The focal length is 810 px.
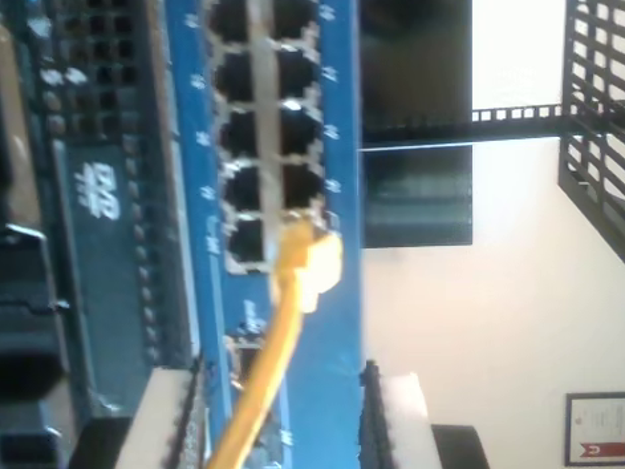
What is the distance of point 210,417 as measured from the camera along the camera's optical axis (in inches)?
8.86

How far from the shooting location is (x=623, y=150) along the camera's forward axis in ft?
1.547

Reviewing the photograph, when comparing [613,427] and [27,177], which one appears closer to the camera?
[27,177]

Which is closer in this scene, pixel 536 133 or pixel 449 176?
pixel 536 133

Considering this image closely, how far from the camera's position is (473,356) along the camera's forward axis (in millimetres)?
2917

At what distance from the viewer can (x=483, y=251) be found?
2742mm

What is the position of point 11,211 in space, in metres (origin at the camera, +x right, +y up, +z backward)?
(-0.070, 0.005, -0.188)

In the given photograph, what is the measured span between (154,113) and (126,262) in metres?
0.038

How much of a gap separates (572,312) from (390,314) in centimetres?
62.0

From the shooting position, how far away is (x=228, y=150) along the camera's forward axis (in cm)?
19.8

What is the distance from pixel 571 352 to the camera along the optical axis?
2.912 meters

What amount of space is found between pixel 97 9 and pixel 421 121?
0.733 m

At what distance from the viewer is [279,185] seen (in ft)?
0.659

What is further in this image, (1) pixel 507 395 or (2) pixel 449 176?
(1) pixel 507 395

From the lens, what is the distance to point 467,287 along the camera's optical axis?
2.804m

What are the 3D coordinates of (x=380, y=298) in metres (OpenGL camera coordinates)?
(0.236, -0.223, -2.840)

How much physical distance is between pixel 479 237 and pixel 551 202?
253 millimetres

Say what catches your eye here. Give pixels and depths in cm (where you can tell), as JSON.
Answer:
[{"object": "yellow cable", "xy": [256, 376]}, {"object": "blue network switch", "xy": [256, 98], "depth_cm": 19.3}]
